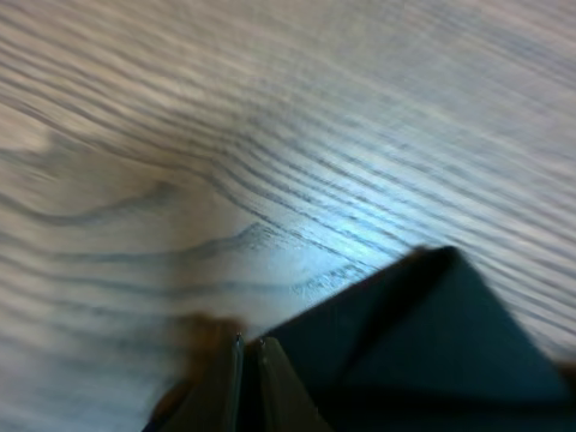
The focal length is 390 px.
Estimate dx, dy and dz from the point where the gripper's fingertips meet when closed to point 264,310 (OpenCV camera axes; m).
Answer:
(0.003, -0.006, 0.021)

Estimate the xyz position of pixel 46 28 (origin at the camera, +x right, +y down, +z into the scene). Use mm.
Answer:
(-74, -58, 113)

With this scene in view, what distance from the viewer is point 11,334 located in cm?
10.6

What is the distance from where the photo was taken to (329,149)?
12.2 cm

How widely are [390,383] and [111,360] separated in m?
0.083

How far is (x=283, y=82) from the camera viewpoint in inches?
4.79

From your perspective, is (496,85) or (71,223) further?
(496,85)

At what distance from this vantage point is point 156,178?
0.114m

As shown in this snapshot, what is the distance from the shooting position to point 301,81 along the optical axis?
0.402 feet

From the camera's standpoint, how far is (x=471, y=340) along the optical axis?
124 mm

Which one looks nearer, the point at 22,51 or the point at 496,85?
the point at 22,51

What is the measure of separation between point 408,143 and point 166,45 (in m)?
0.081

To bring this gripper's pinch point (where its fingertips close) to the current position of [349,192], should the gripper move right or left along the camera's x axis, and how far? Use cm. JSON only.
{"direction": "right", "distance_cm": 2.8}

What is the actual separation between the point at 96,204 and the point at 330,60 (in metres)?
0.085

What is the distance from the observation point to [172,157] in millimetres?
115

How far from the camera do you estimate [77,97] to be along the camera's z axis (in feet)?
0.370

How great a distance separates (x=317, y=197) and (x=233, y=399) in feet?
0.229

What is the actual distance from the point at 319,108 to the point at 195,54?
4.2 cm

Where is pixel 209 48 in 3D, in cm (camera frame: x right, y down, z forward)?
(-2.5, -5.2, 11.9)

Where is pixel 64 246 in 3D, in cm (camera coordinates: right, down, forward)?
(-6.6, 0.9, 10.9)

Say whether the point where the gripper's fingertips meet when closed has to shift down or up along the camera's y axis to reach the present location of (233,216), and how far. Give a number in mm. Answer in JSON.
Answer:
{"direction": "up", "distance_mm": 34}

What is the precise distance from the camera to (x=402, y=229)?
12.4 cm

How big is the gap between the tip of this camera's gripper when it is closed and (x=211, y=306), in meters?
0.024

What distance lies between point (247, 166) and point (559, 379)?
116 millimetres
